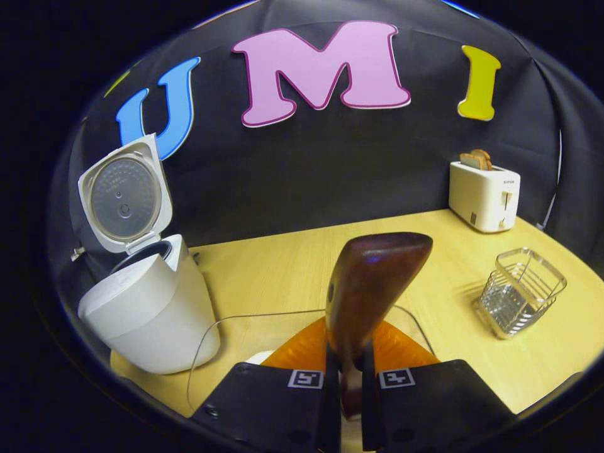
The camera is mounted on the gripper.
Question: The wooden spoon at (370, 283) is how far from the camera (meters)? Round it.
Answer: 0.06 m

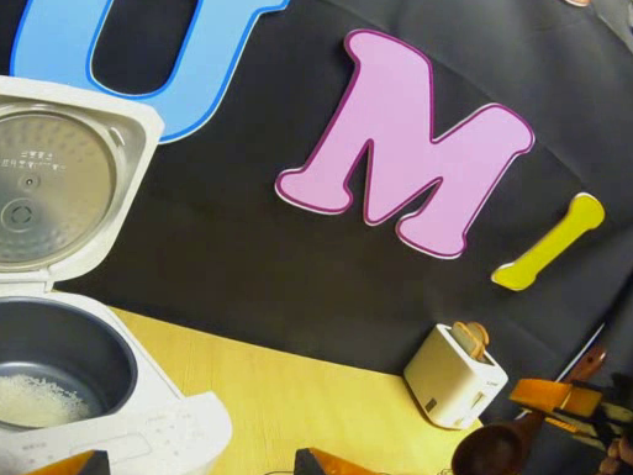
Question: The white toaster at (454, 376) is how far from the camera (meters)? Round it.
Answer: 0.70 m

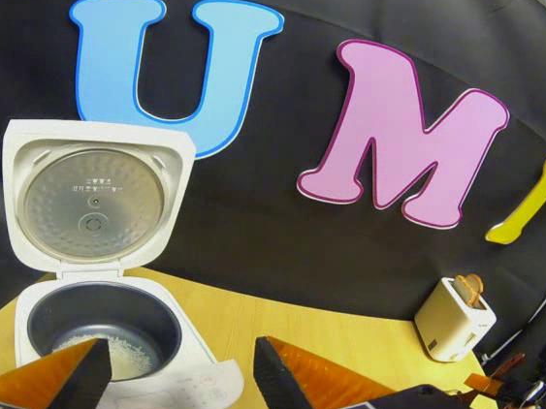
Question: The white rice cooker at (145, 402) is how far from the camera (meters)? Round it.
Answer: 0.21 m

